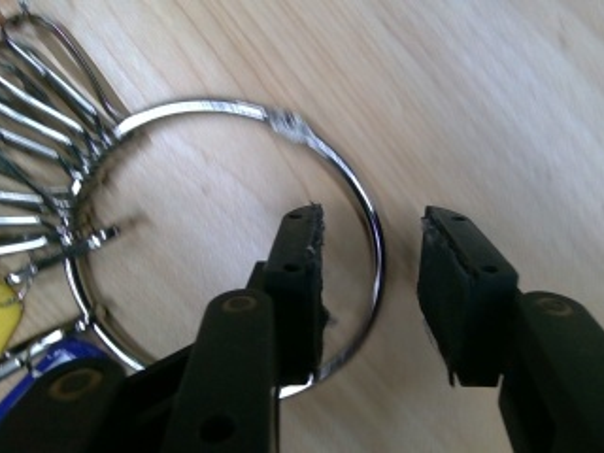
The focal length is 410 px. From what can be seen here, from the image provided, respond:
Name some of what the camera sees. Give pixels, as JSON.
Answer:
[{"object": "key ring", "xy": [223, 108]}]

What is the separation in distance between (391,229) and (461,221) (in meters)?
0.030

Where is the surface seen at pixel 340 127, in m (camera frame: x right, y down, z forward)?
(0.011, -0.027, 0.111)

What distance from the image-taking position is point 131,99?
11.5cm

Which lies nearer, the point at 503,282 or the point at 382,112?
the point at 503,282

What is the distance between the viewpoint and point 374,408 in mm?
127

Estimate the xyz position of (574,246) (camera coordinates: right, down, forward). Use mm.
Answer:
(78, 6, 111)

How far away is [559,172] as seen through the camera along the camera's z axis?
0.107 meters

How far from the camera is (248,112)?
11.2 centimetres

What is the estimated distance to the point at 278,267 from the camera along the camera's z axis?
7.3cm

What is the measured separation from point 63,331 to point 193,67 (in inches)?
3.35

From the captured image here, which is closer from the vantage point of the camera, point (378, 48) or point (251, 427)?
point (251, 427)

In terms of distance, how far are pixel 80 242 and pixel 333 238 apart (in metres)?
0.071

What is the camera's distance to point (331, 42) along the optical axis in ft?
0.350

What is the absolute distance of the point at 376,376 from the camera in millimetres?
125

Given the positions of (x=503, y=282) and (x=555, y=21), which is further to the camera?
(x=555, y=21)

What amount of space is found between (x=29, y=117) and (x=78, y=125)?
0.042 feet

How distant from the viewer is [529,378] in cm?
6.0
